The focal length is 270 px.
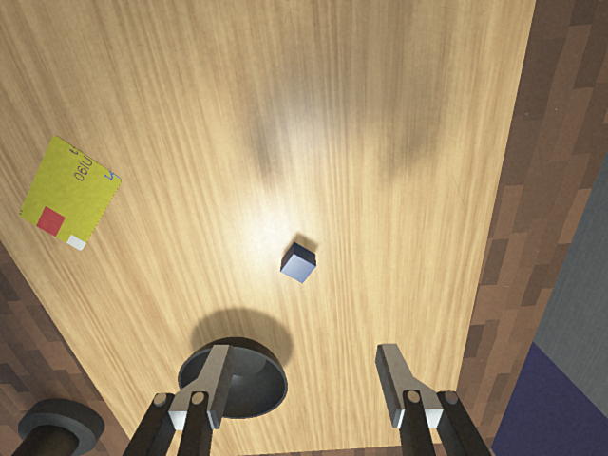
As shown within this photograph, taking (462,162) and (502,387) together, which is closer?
(462,162)

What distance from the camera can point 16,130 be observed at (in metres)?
0.200

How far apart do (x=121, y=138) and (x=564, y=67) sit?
32.0cm

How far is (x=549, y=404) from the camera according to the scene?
182.2 centimetres

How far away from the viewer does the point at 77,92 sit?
0.190 meters

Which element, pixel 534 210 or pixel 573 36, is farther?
pixel 534 210

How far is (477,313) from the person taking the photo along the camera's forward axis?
0.276 metres

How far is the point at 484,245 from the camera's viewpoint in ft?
0.796

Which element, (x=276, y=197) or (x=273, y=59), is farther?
(x=276, y=197)

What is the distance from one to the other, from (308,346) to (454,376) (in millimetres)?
179

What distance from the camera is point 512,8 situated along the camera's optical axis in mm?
171

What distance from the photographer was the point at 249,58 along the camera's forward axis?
0.181 meters

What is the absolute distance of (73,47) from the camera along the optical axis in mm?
178

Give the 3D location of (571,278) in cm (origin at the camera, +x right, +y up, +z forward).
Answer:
(51.8, -9.8, 52.2)

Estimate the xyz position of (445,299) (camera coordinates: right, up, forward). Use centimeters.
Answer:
(14.0, -7.1, 26.8)

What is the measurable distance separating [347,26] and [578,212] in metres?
0.243

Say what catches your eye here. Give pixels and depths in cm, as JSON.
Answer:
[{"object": "bowl", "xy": [248, 380], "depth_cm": 30.7}, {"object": "card", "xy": [68, 194], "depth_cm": 22.0}, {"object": "block", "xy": [298, 262], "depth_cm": 22.5}]

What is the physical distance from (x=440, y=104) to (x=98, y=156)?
260mm
